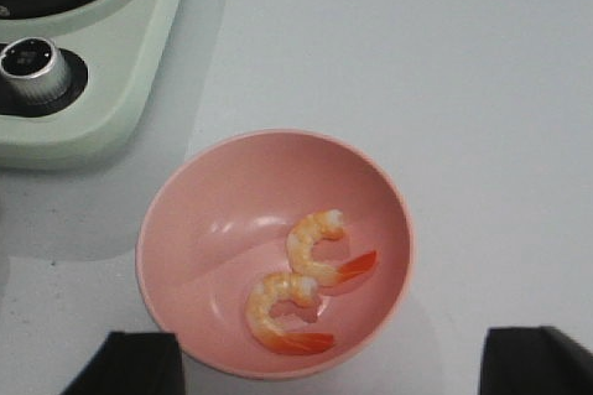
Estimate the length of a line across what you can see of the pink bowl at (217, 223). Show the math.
Real size ~ 13.3 cm
Edges: (136, 254), (411, 254)
Apparent size = 411 - 136 = 275 px
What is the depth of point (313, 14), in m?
0.457
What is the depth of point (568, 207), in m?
0.373
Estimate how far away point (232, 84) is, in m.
0.424
